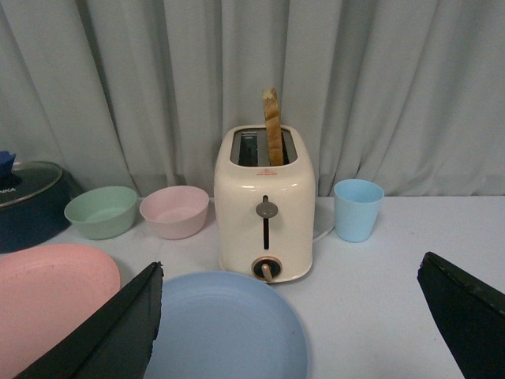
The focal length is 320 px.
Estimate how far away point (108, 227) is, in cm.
51.2
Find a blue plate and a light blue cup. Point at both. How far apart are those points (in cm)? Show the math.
Blue plate: pixel (226, 325), depth ≈ 37.5 cm
Light blue cup: pixel (355, 223), depth ≈ 48.6 cm
Offset in the image plane ≈ 22.1 cm
Depth offset = 48.6 - 37.5 = 11.1 cm
Straight-line distance = √(offset in the image plane² + depth offset²) = √(22.1² + 11.1²) = 24.7 cm
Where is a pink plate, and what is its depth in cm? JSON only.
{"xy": [55, 286], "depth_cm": 43.4}
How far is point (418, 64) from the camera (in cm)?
46.9
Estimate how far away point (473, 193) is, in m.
0.62
